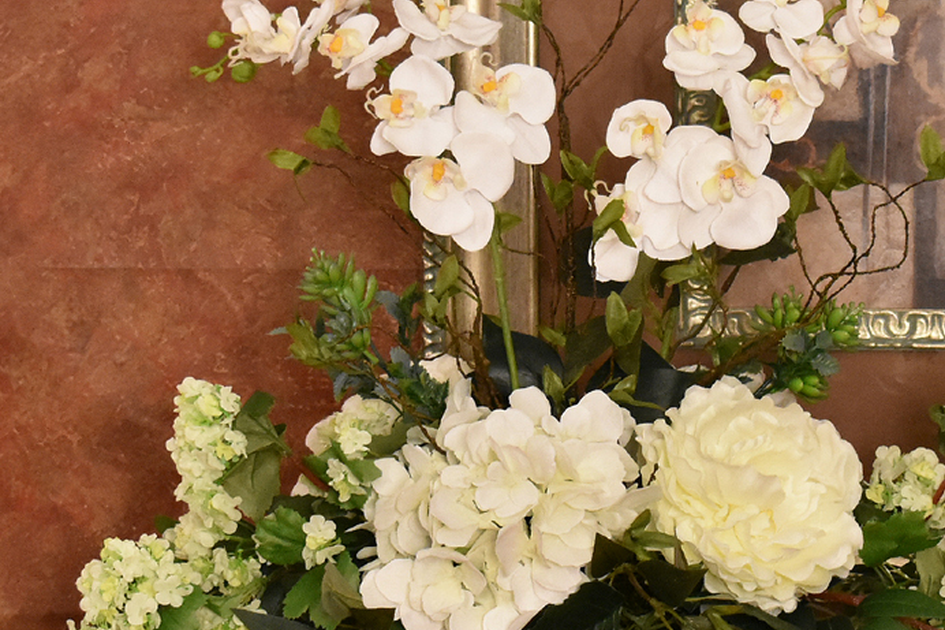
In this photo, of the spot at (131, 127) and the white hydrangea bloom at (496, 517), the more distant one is the spot at (131, 127).
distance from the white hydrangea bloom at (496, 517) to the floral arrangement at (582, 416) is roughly 0.3 feet
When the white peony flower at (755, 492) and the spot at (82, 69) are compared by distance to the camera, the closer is the white peony flower at (755, 492).
